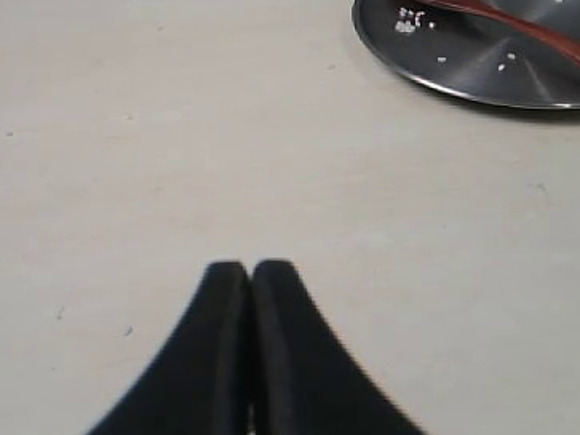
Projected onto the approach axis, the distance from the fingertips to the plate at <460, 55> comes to 35.4 cm.
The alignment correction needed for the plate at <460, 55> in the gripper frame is 13.1 cm to the right and 6.2 cm down.
